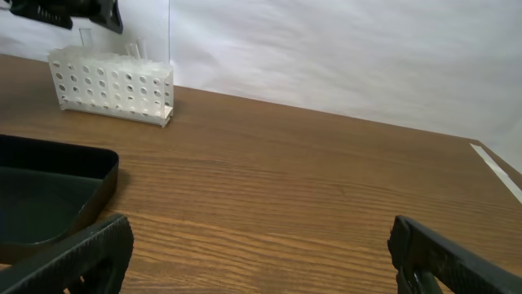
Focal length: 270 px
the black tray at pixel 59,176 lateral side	left
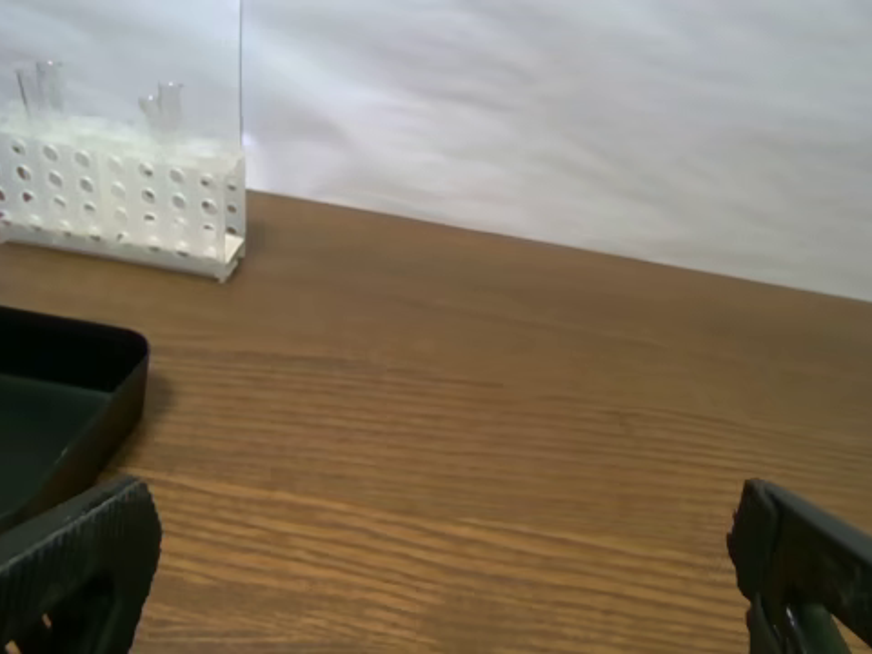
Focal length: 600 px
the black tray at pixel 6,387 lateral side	left
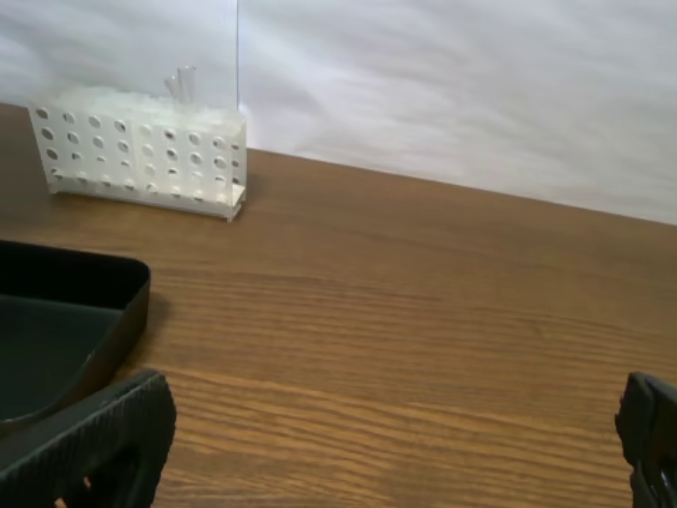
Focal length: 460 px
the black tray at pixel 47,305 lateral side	left
